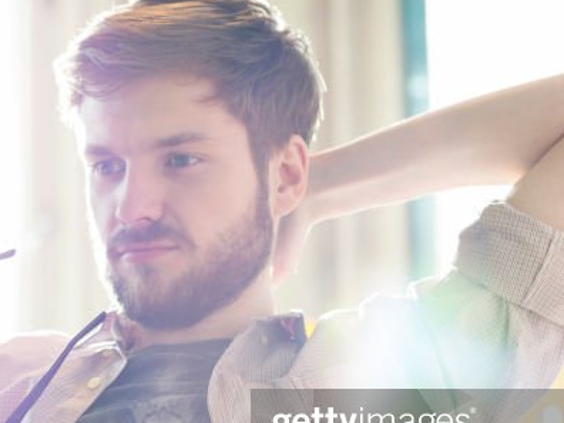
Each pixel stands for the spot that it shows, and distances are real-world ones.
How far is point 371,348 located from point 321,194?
11.2 inches

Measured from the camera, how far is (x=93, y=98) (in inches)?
52.7

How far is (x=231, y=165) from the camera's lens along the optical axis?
135 centimetres

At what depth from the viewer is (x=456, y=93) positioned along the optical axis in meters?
4.64

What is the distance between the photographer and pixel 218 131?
1.35 m

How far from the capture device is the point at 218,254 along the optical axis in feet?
4.37

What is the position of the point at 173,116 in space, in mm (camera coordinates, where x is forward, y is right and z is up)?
(1328, -101, 89)

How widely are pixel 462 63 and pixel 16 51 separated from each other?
1.50 meters

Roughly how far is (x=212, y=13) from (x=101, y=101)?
0.14 m

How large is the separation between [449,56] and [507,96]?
3349 millimetres

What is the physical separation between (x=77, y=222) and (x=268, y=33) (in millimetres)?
3499

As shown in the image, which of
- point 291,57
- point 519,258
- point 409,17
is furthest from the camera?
point 409,17

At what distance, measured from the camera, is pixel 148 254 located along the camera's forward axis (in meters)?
1.31

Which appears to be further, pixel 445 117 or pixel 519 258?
pixel 445 117

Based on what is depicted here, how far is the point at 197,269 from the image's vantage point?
1316 millimetres

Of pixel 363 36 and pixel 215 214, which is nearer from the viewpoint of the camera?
pixel 215 214

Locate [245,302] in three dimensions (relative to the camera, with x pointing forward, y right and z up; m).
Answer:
(1.36, -0.03, -0.09)

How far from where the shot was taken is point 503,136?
4.51ft

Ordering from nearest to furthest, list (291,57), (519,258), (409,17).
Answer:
(519,258) → (291,57) → (409,17)

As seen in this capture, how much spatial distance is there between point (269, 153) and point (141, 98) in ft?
0.49

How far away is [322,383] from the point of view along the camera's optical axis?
1.22 metres

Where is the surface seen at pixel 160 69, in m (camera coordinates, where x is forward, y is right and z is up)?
(1.33, -0.11, 0.13)

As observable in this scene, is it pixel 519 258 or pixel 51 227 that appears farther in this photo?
pixel 51 227
